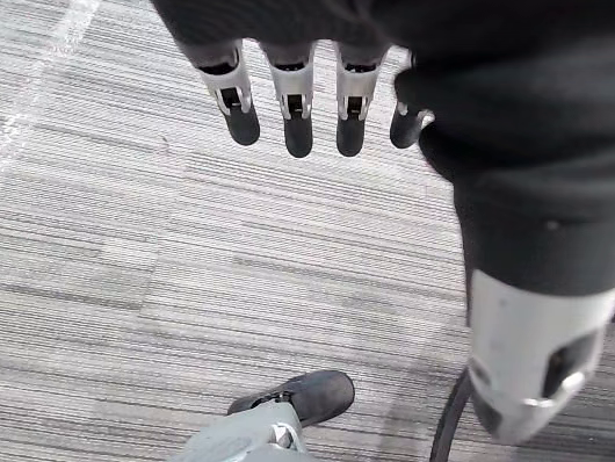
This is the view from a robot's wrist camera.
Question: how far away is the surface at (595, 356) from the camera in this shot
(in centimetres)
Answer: 7.3 cm

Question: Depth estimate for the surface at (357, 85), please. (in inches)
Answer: 5.9 in

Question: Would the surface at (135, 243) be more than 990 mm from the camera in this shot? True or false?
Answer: False

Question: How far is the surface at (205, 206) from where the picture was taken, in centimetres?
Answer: 60.5 cm

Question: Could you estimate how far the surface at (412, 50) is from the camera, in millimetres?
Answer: 60 mm

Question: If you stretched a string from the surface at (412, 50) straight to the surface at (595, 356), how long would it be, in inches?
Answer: 3.0 in

